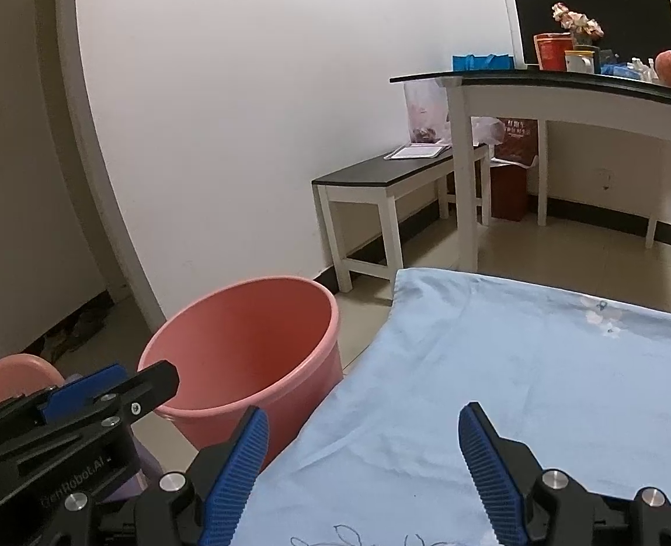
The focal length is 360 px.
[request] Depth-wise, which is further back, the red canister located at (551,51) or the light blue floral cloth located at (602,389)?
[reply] red canister
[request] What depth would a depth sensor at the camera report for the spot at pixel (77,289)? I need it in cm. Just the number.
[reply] 166
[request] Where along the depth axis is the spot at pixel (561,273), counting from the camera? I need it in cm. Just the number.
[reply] 123
